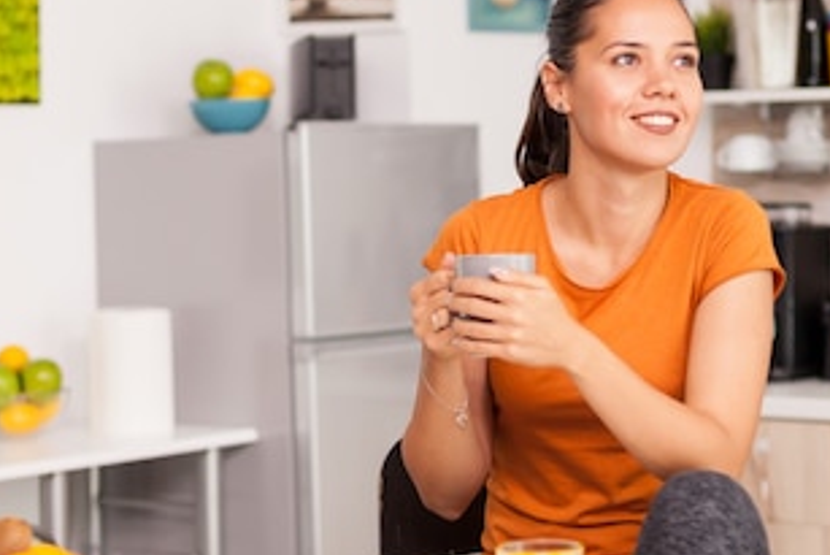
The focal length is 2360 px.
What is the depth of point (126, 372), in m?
4.55
